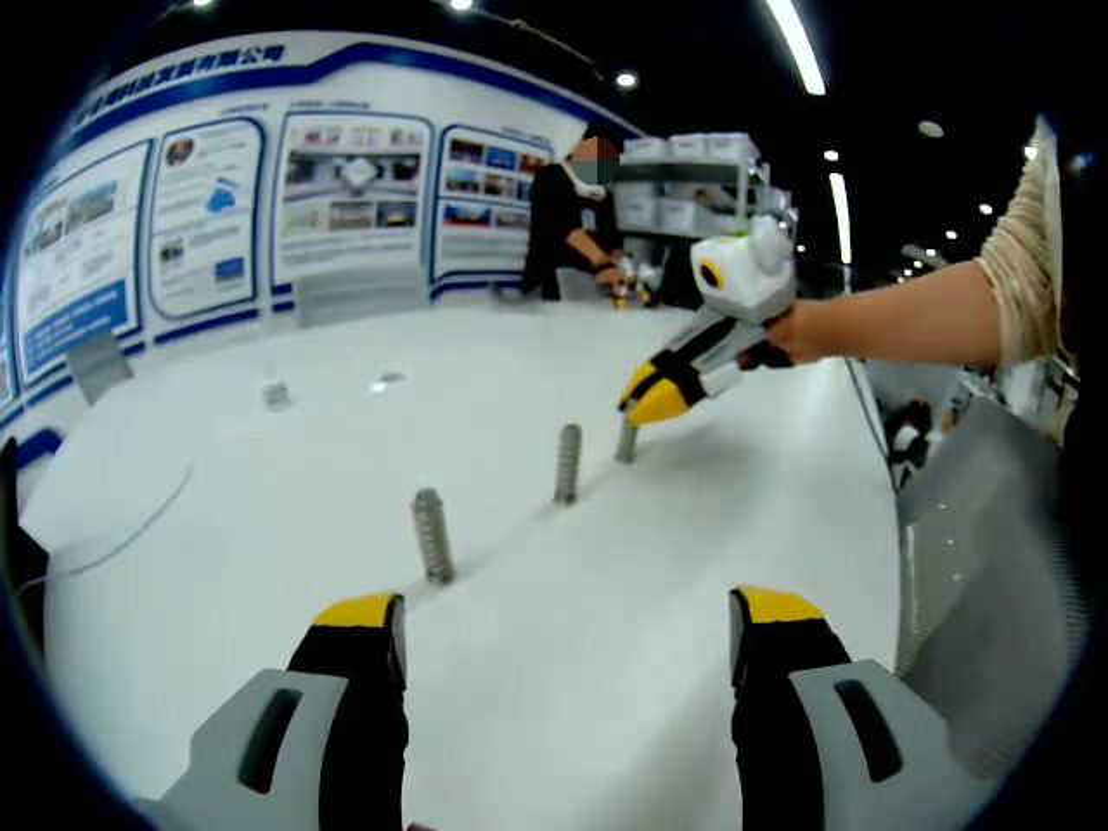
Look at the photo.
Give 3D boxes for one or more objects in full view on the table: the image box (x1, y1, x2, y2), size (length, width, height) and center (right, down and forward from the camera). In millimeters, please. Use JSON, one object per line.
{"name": "metal spring", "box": [412, 488, 455, 585], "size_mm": [15, 8, 58], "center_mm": [-61, 65, 172]}

